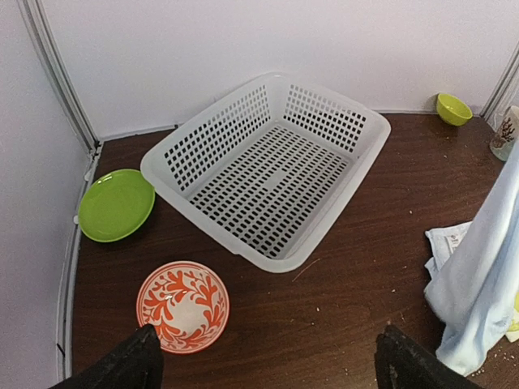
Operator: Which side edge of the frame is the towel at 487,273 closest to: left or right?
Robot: right
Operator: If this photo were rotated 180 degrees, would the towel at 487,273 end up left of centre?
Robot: yes
